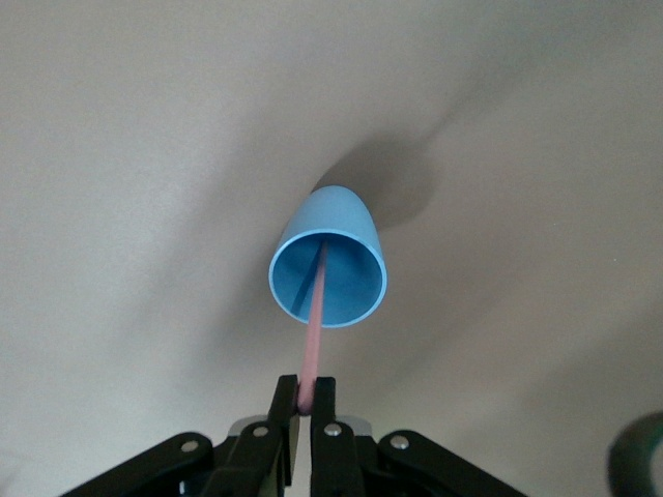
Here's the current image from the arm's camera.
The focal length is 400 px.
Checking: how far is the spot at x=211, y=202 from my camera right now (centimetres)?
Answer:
34.8 cm
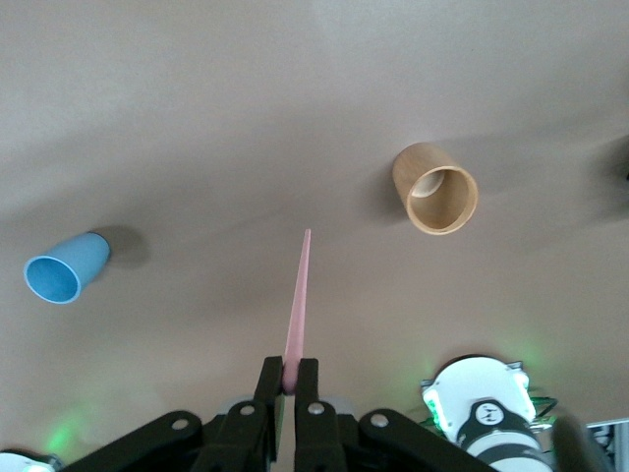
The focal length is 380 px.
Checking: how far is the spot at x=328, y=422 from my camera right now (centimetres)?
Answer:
11.0 cm
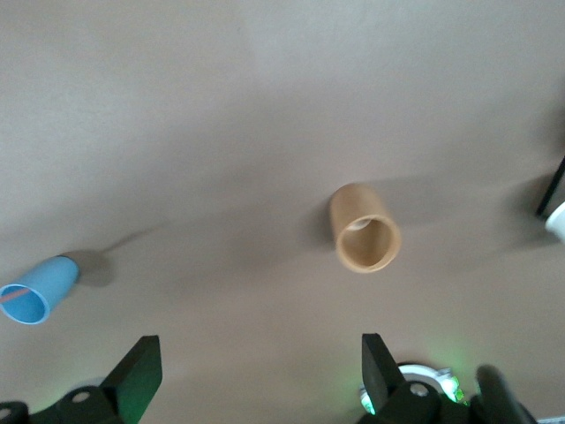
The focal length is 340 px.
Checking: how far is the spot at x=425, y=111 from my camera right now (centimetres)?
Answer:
48.6 cm
